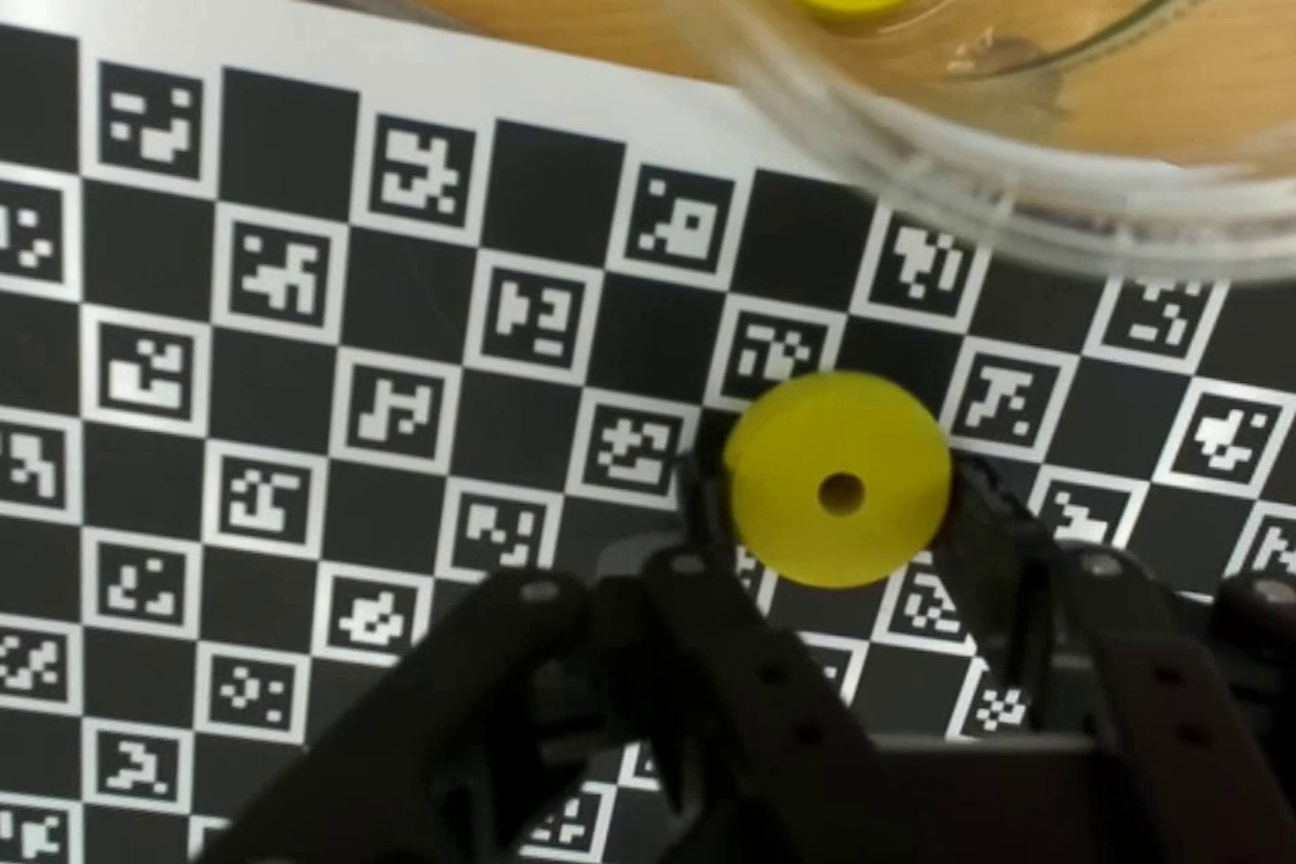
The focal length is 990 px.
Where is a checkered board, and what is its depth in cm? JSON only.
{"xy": [293, 290], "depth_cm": 15.7}
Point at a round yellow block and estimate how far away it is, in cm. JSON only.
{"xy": [834, 448], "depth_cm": 15.7}
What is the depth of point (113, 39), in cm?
14.3
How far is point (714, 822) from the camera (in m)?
0.087
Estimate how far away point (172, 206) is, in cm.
15.2
